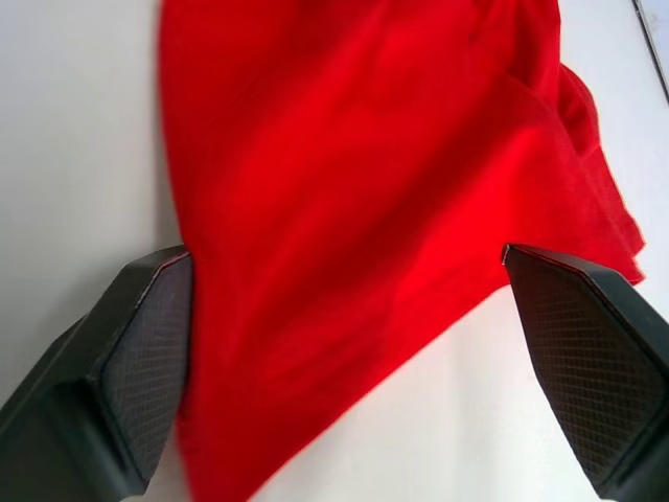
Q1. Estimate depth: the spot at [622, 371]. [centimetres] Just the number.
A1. 6.2

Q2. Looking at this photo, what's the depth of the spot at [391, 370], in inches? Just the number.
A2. 4.7

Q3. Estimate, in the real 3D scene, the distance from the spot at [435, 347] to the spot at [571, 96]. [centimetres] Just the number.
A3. 16.7

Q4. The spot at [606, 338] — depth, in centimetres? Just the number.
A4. 6.5

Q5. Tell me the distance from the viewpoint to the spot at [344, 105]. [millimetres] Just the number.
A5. 124

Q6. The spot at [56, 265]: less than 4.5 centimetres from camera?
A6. no

